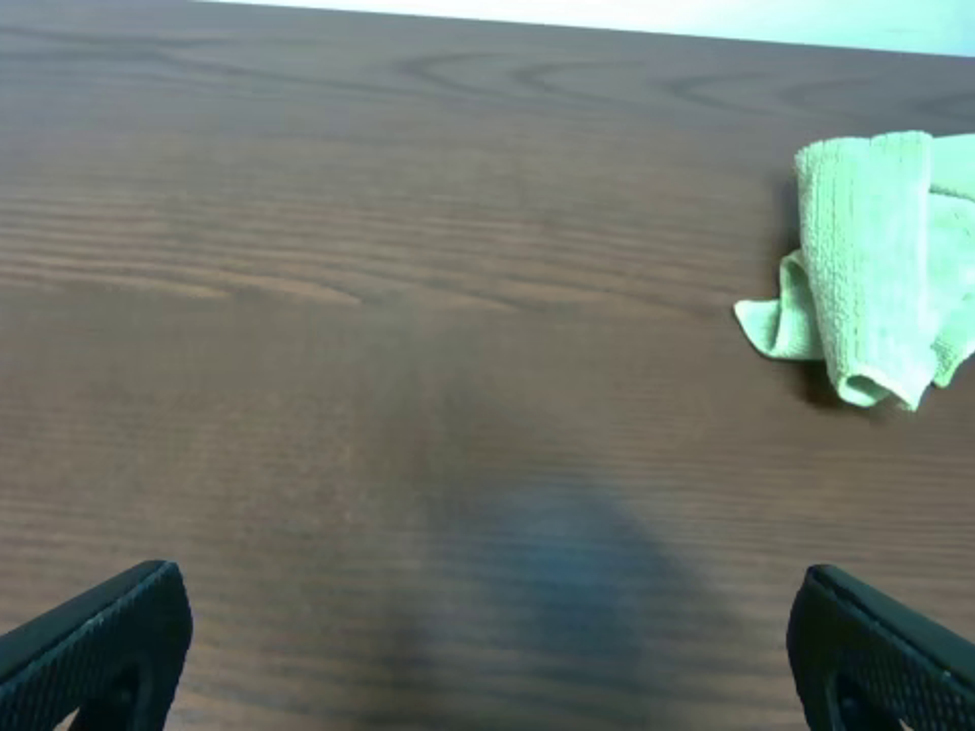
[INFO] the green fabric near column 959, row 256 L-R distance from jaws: right: 21.5 cm
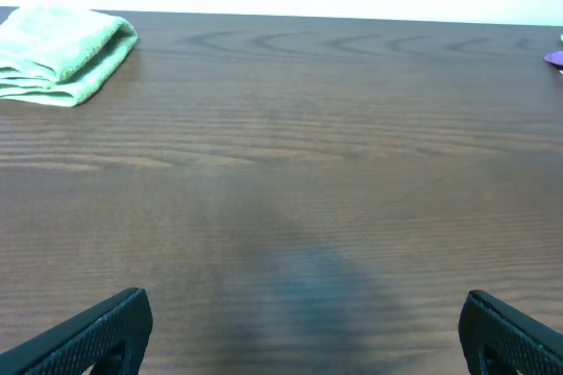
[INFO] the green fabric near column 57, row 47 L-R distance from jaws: left: 25.5 cm
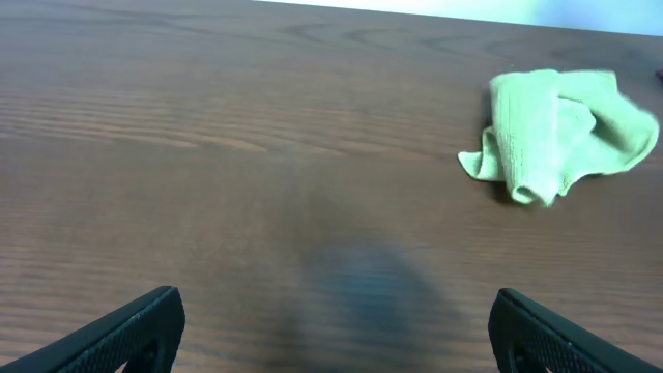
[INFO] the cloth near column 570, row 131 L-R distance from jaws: right: 21.1 cm
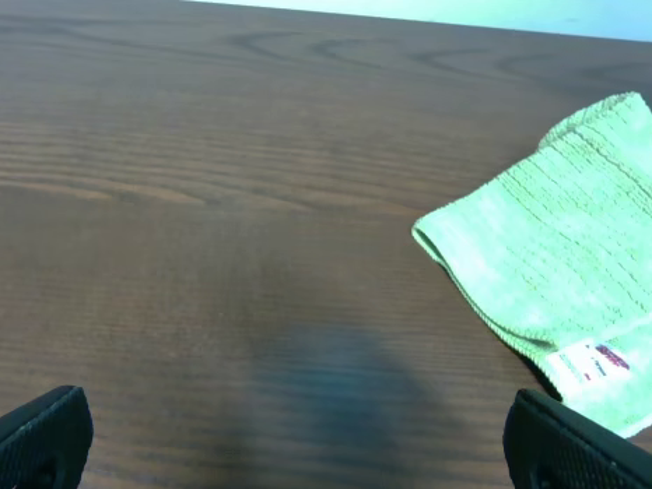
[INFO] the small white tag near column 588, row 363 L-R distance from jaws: right: 15.8 cm
